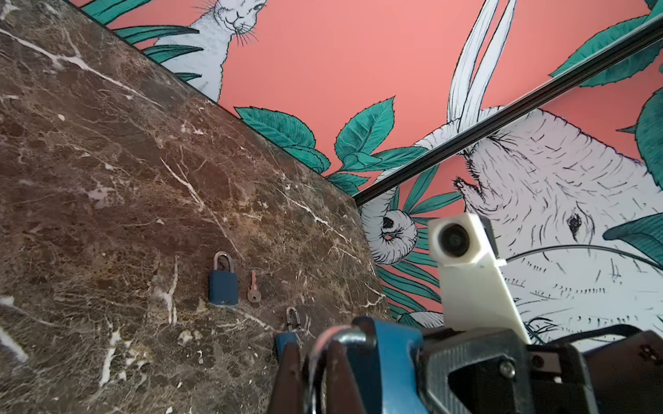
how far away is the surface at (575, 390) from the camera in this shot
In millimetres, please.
155 mm
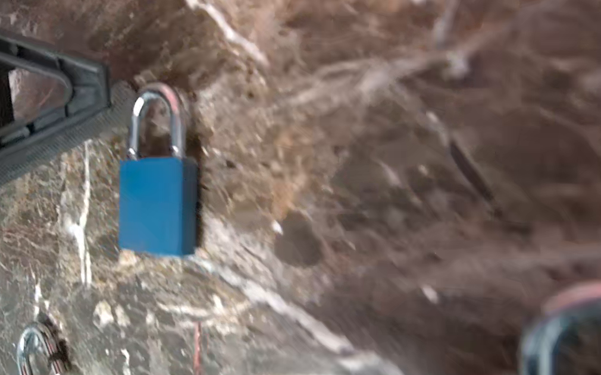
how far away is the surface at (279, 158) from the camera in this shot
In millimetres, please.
133 mm
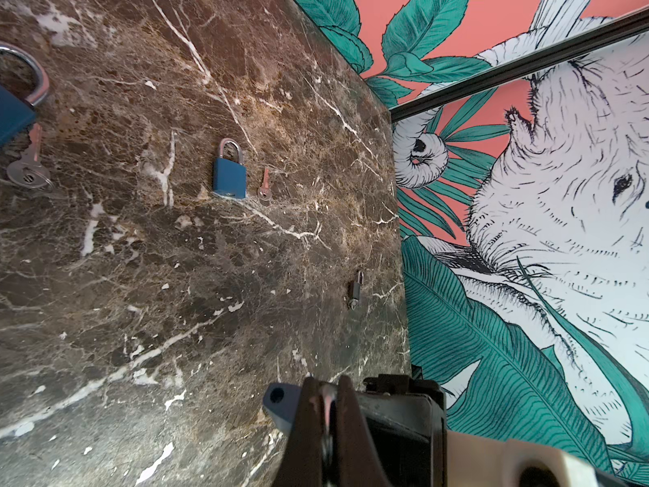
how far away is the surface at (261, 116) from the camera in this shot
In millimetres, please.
370 mm
